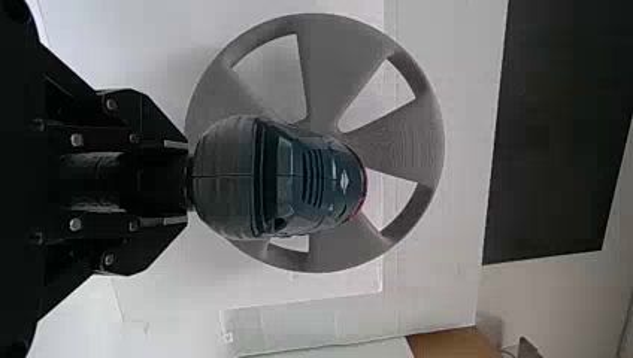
(1) Can you tell how far the spot at pixel (620, 220) is from the camera, in cm? Just the number.
Solution: 133.0
(2) Answer this for the image: the wheel seen at (400, 146) closer to the camera than the spot at pixel (521, 142)? Write 1 for yes and 0 for no.
Solution: 1
(3) Determine the distance from the spot at pixel (415, 179) to the wheel seen at (400, 146). [cm] Just the number.
Solution: 4.1
(4) Along the viewing direction, how far away is the spot at pixel (266, 69), in cm? Just the number.
Solution: 41.0
(5) Tell me how far into the scene the spot at pixel (415, 179) sits, measured from the camera. [cm] Just the number.
Solution: 35.7
(6) Judging from the image, how far is the spot at pixel (620, 220) from the spot at pixel (620, 148), in cm? Just the number.
Solution: 32.1
(7) What's the as-the-crow-flies distance from the spot at pixel (521, 142) to the spot at pixel (230, 325), in cm? Just the number.
Solution: 123.9
